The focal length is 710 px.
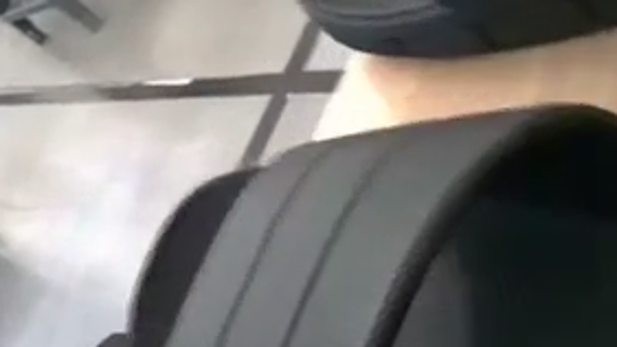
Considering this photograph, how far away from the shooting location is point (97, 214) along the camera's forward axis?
2130mm

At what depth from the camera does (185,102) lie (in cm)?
214.6

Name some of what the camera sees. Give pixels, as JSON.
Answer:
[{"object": "wide strap", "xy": [345, 286]}]

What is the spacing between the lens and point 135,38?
2.613 meters

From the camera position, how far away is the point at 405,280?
0.284 ft

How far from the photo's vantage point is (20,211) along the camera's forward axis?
2.433 meters

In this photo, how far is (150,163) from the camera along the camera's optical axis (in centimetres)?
208.7

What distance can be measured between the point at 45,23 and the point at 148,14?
896 mm

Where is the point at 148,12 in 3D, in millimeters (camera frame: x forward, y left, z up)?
(2671, 606, 602)

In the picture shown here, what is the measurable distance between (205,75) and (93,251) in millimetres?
633

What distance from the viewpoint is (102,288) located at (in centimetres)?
191.3

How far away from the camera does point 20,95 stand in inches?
119.75

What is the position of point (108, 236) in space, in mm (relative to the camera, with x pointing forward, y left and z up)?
(2034, 590, -183)
